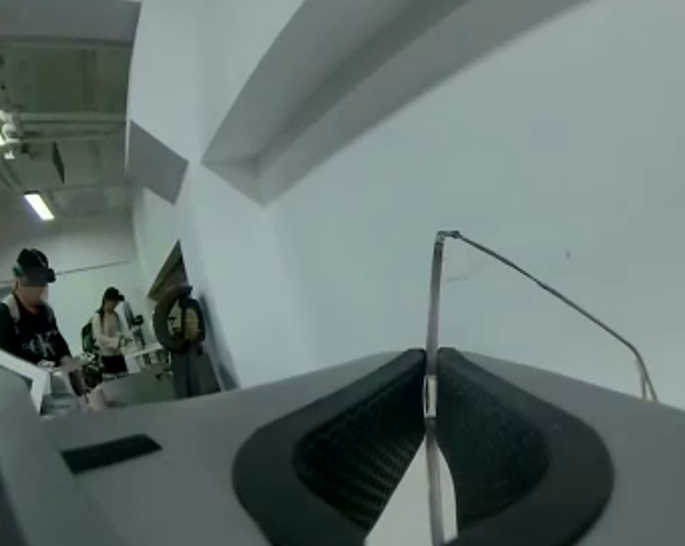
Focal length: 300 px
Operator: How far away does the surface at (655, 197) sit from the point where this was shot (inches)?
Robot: 7.1 inches
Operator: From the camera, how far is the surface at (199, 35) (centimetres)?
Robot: 65.4 centimetres
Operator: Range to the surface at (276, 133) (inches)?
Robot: 25.9 inches
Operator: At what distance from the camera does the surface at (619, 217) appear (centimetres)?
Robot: 21.4 centimetres
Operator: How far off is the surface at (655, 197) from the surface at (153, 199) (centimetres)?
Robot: 216.6 centimetres
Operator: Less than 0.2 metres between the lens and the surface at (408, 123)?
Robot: nope
